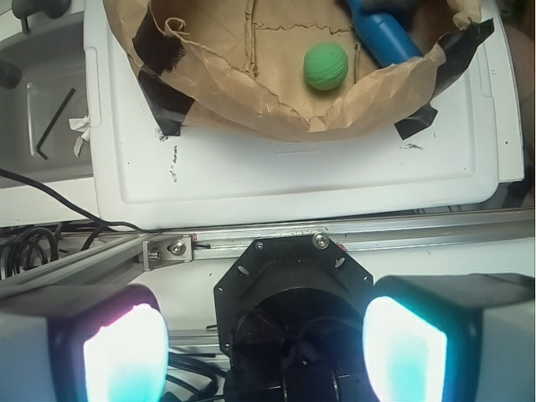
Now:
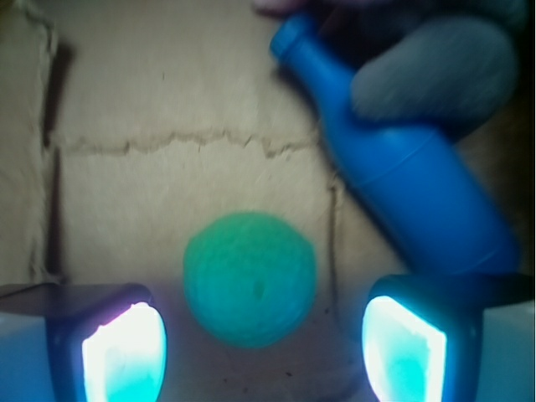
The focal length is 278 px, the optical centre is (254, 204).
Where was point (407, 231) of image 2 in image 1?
[380, 52]
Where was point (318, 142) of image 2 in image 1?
[351, 29]
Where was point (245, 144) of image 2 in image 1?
[322, 29]
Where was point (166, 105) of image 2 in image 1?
[293, 13]
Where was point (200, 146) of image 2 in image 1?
[305, 28]
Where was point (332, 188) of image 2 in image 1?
[356, 45]
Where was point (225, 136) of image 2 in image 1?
[315, 25]
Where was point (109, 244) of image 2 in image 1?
[272, 61]
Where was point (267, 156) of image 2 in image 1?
[331, 33]
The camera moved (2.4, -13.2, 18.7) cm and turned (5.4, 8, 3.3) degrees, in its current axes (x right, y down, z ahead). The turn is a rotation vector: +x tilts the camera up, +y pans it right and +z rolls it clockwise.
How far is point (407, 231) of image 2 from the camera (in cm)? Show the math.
Match in image 1: (380, 52)
Lens distortion: too large to triangulate
Depth ≈ 8.8 cm
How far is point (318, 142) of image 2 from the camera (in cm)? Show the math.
Match in image 1: (351, 29)
Lens distortion: too large to triangulate
Depth ≈ 11.0 cm
